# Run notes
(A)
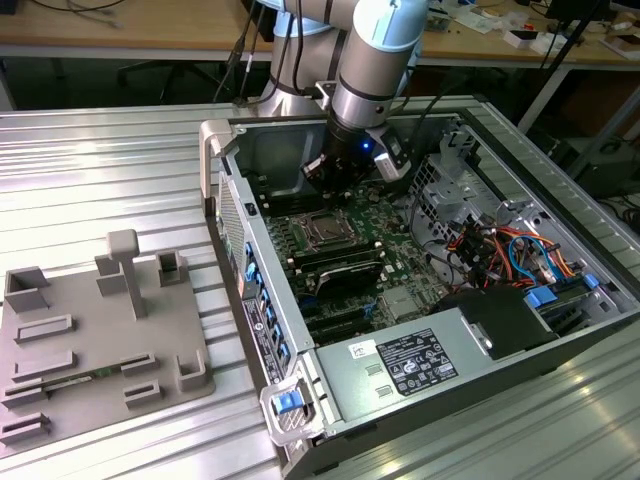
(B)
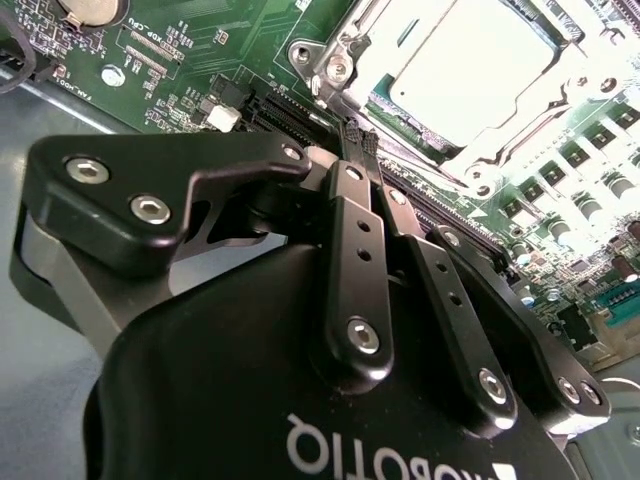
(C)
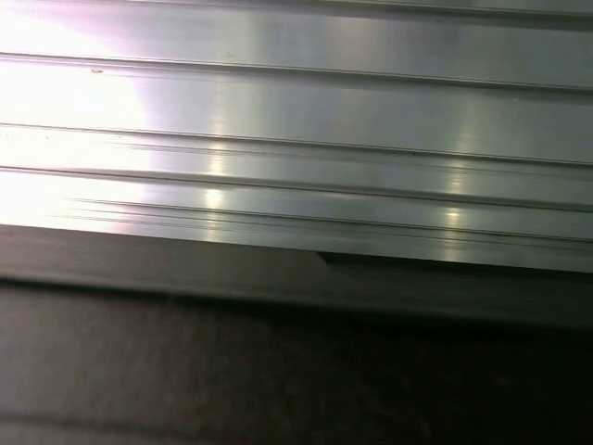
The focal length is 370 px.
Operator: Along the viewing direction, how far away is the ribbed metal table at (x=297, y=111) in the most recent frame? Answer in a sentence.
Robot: The estimated depth of the ribbed metal table at (x=297, y=111) in the most recent frame from the camera is 19.7 cm.
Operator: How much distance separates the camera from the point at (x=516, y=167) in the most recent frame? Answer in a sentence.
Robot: The camera is separated from the point at (x=516, y=167) in the most recent frame by 20.4 cm.
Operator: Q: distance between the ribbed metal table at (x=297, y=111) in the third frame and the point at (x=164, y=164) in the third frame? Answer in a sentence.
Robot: The segment joining the ribbed metal table at (x=297, y=111) in the third frame and the point at (x=164, y=164) in the third frame has a length of 8.2 cm.
